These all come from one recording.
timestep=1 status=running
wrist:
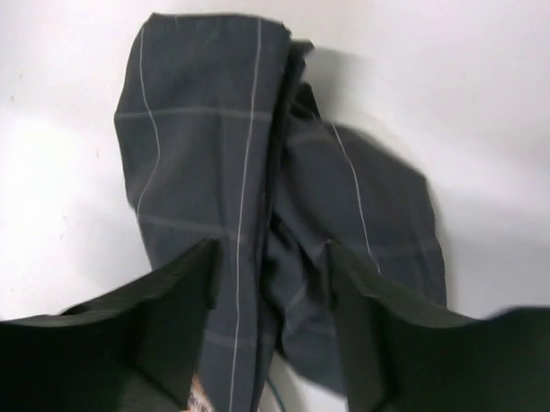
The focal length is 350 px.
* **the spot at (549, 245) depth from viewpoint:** 23.4 cm
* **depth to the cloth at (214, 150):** 25.6 cm
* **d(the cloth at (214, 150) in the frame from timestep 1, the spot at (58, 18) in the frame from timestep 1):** 32.4 cm
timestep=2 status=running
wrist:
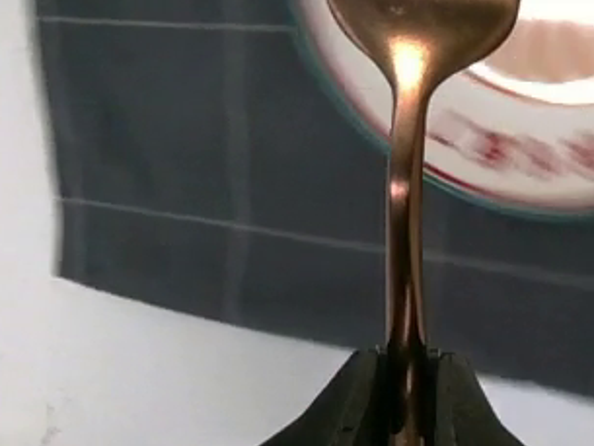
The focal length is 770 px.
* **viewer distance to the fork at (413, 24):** 13.1 cm
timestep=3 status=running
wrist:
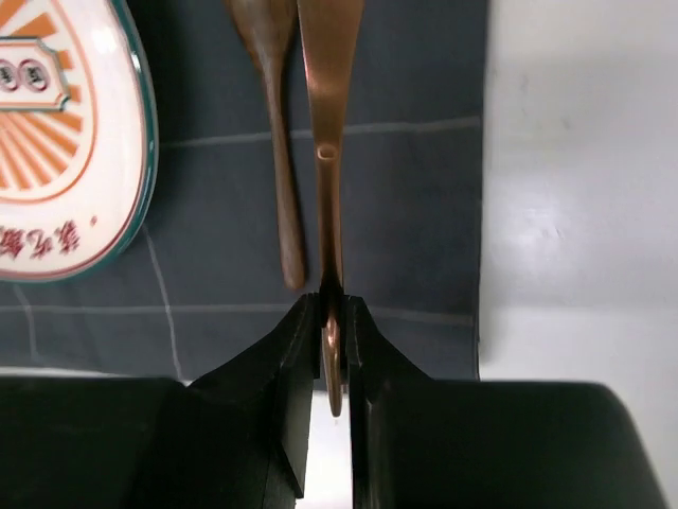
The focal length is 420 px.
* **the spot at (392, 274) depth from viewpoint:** 19.6 cm
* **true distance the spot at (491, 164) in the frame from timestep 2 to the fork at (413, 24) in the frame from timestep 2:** 15.3 cm
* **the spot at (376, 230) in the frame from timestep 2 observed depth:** 31.9 cm
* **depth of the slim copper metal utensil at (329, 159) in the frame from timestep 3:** 11.0 cm
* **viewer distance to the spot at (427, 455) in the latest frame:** 3.0 cm
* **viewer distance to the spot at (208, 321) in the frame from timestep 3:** 22.8 cm
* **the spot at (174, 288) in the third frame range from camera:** 22.3 cm
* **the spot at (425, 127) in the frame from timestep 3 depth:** 16.3 cm
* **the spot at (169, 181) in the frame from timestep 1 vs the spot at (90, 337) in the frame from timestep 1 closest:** the spot at (90, 337) in the frame from timestep 1
